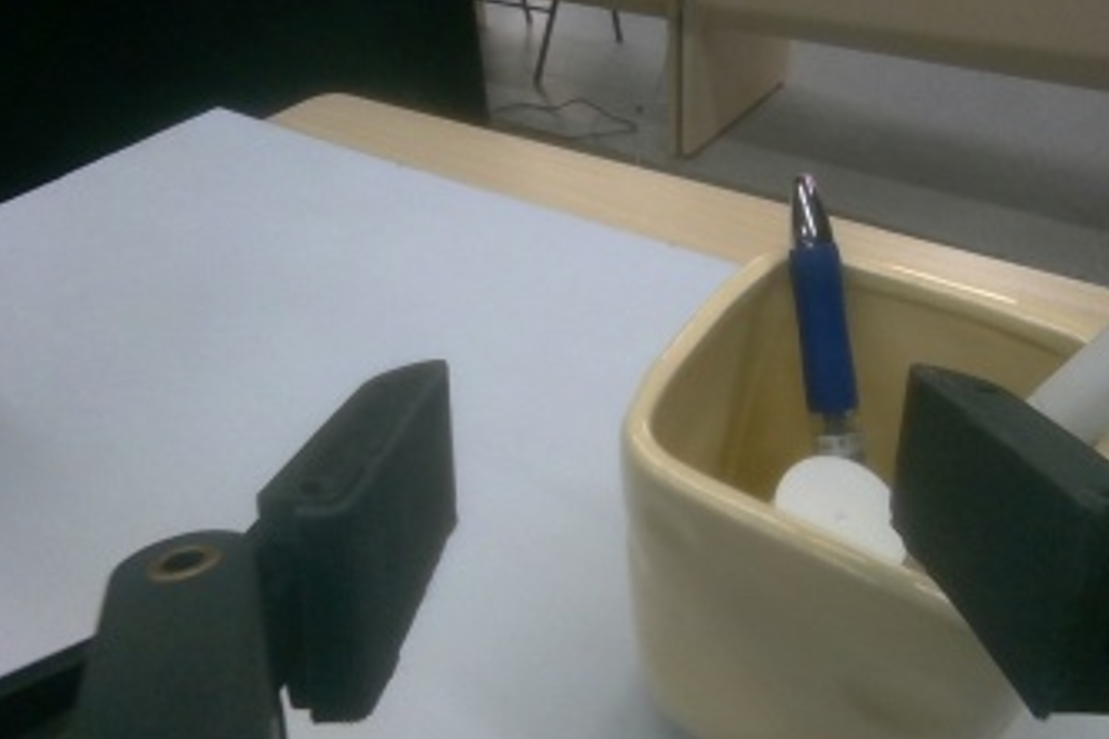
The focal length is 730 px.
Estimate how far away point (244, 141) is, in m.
0.499
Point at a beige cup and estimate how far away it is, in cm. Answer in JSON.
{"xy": [817, 657], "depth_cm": 13.0}
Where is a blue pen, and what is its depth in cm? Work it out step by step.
Position in the image: (817, 267)
Edge pixels: (804, 177), (839, 454)
Size in pixels = sqrt((839 - 804)^2 + (454 - 177)^2) = 279 px
Actual size: about 6.5 cm
Depth = focal length * actual size / size in pixels = 730 * 6.5 / 279 = 17.0 cm
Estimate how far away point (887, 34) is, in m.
1.384
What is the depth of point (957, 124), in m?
1.912
